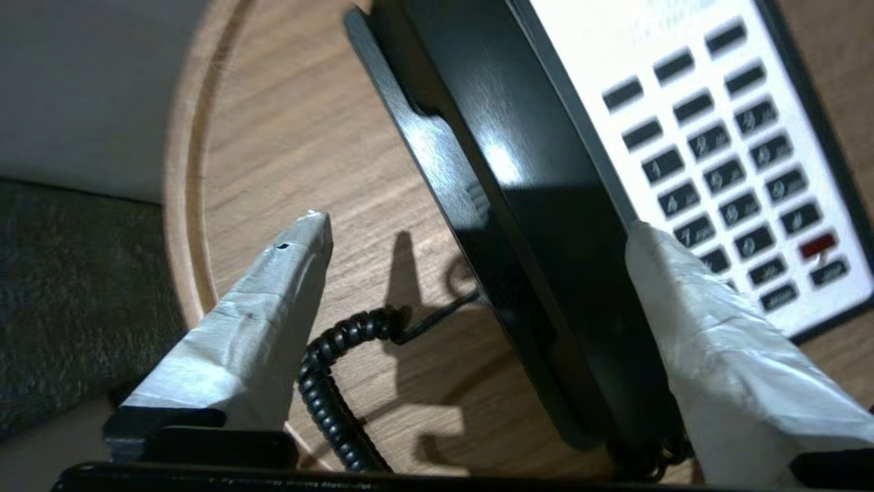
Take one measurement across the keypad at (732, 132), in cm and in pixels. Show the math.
Real size ≈ 7.7 cm
Edges: (624, 189), (812, 91)
Size in pixels = √((812 - 624)² + (189 - 91)²) = 212 px
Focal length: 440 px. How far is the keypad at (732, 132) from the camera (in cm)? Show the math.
Distance = focal length × real size / size in pixels = 440 × 7.7 / 212 = 16.0 cm
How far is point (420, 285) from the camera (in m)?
0.238
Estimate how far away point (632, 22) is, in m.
0.162
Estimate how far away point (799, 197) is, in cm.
16.7
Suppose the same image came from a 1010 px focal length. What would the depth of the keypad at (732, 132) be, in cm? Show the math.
Distance = focal length × real size / size in pixels = 1010 × 7.7 / 212 = 36.7 cm
